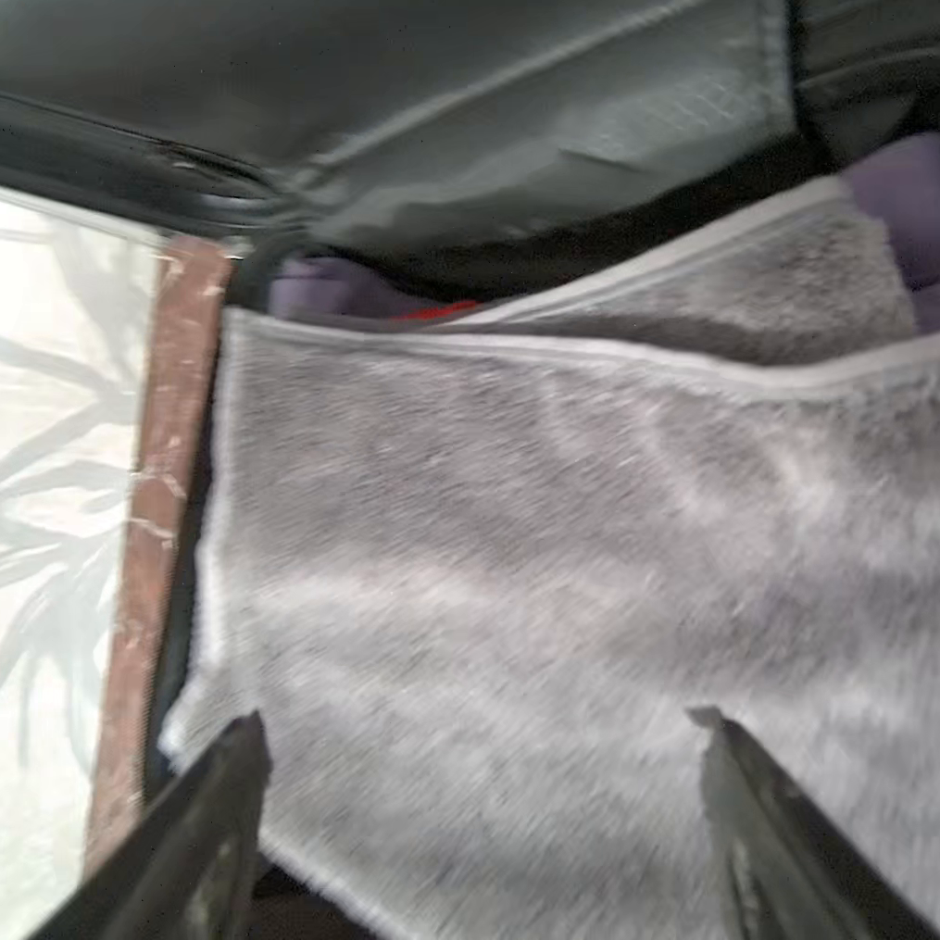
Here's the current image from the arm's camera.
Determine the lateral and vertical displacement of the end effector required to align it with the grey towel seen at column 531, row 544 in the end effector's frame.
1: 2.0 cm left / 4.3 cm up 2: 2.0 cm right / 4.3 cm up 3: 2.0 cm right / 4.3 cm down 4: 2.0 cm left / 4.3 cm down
3
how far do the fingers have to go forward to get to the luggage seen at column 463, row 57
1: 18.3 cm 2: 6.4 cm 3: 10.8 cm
1
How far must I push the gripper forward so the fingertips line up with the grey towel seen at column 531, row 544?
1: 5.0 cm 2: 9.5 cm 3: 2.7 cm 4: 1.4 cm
2
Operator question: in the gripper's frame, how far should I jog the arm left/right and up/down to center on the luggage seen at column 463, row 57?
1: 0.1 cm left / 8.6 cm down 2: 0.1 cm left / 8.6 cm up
2
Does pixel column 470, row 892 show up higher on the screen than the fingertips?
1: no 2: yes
1
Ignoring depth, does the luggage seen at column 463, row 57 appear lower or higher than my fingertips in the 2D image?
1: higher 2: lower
1
